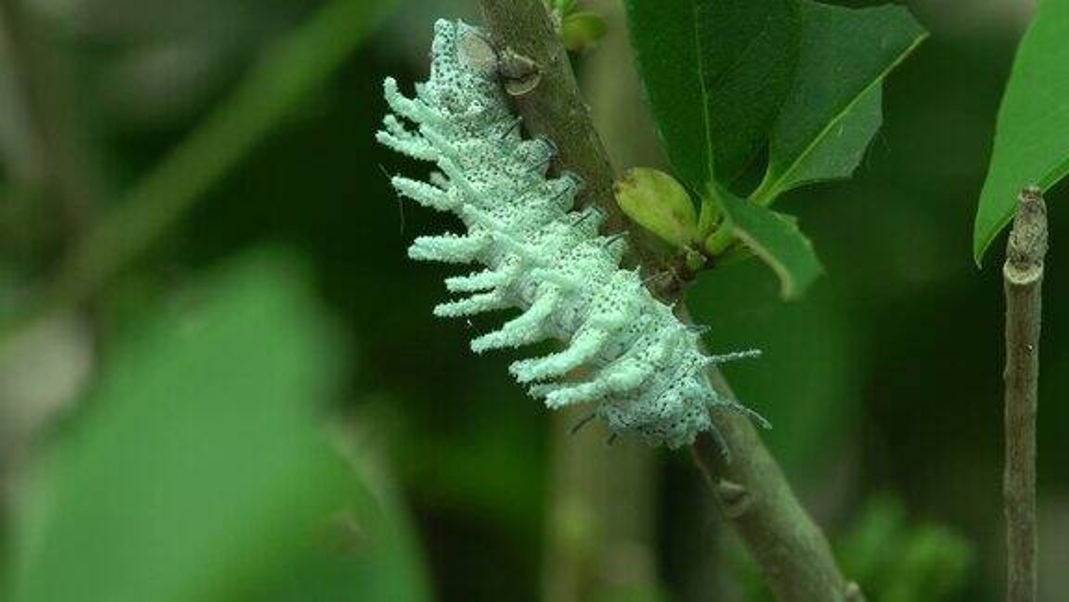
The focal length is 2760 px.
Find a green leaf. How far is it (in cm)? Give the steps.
Location: (772, 242)
Edge pixels: (722, 192), (811, 283)
Size in the image = sqrt((811 - 722)**2 + (283 - 192)**2) = 127 px
True size ~ 1.7 cm
Depth = focal length * true size / size in the image = 2760 * 1.7 / 127 = 36.9 cm
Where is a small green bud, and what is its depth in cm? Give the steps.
Location: (657, 205)
Edge pixels: (624, 175), (696, 238)
Size in the image = sqrt((696 - 624)**2 + (238 - 175)**2) = 96 px
True size ~ 1.5 cm
Depth = focal length * true size / size in the image = 2760 * 1.5 / 96 = 43.1 cm
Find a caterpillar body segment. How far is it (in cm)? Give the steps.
Location: (540, 255)
Edge pixels: (392, 80), (682, 444)
Size in the image = sqrt((682 - 392)**2 + (444 - 80)**2) = 465 px
True size ~ 7.7 cm
Depth = focal length * true size / size in the image = 2760 * 7.7 / 465 = 45.7 cm
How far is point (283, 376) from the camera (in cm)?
46.0
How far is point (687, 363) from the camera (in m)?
0.448
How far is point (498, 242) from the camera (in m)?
0.463
